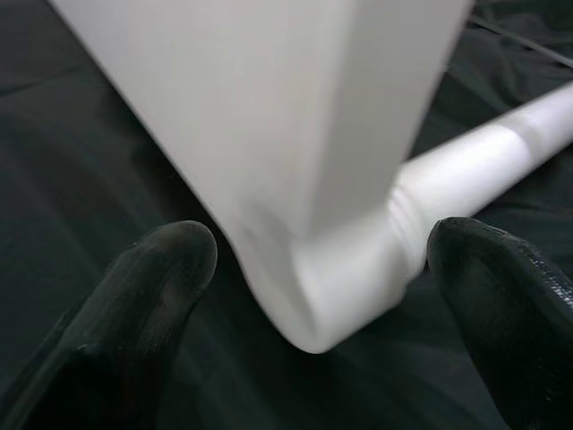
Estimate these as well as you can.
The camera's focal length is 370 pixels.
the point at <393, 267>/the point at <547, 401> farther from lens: point at <393, 267>
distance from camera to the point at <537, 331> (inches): 2.5
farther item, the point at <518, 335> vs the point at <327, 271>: point at <327, 271>
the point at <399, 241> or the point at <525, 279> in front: point at <525, 279>
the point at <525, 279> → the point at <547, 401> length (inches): 0.8
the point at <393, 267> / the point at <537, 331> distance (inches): 2.3
